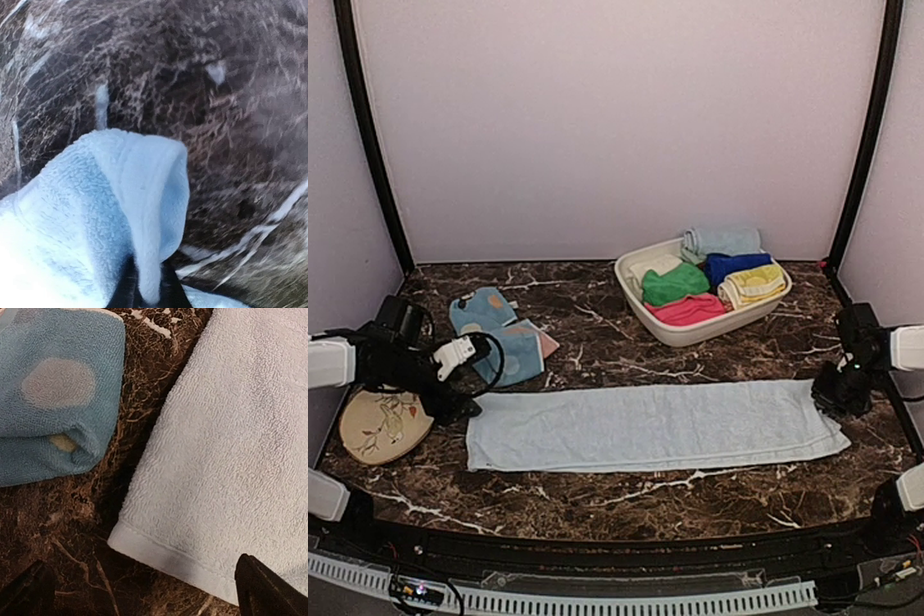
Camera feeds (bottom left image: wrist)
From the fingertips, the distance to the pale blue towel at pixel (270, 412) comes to 12.0 centimeters.
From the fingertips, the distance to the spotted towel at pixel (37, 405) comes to 10.2 centimeters.
